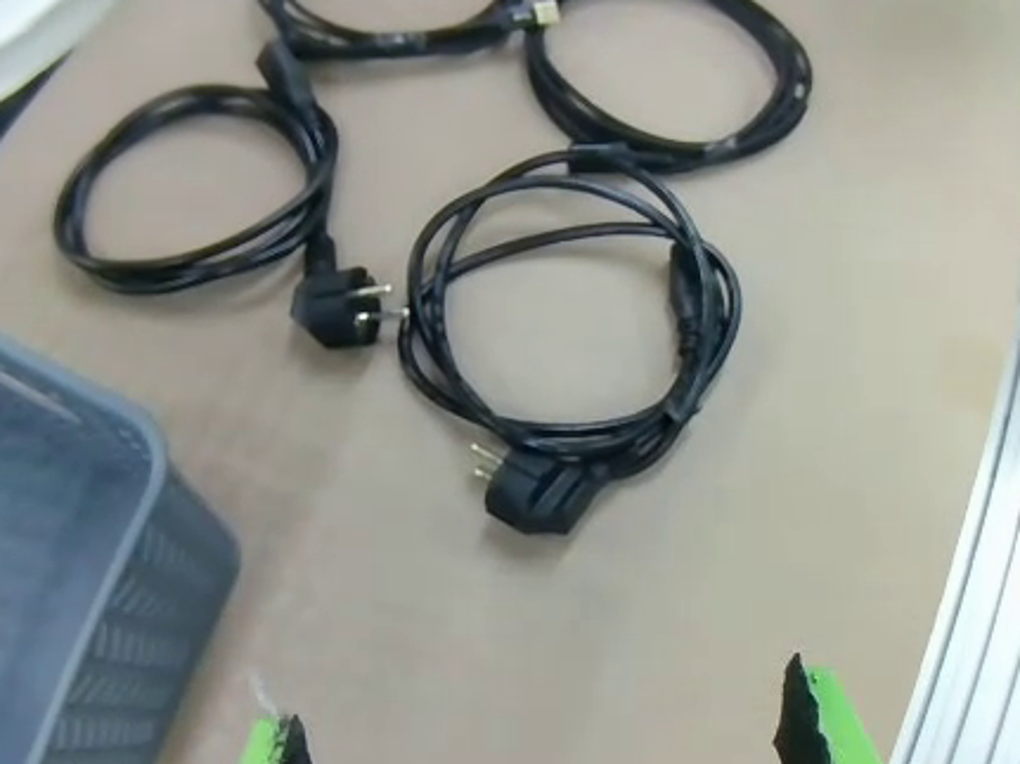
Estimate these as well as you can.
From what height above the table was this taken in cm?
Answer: about 37.3 cm
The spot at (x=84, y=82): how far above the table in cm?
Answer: about 0.0 cm
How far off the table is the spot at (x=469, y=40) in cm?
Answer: about 1.8 cm
